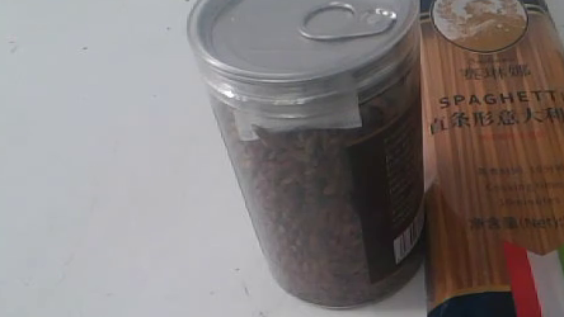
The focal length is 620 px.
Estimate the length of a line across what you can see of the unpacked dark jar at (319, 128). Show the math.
Physical size ~ 6.9 cm
Edges: (219, 131), (421, 126)
Size in the image = sqrt((421 - 219)**2 + (131 - 126)**2) = 202 px
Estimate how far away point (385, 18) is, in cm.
19.3
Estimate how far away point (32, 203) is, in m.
0.331
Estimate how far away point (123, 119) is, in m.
0.371
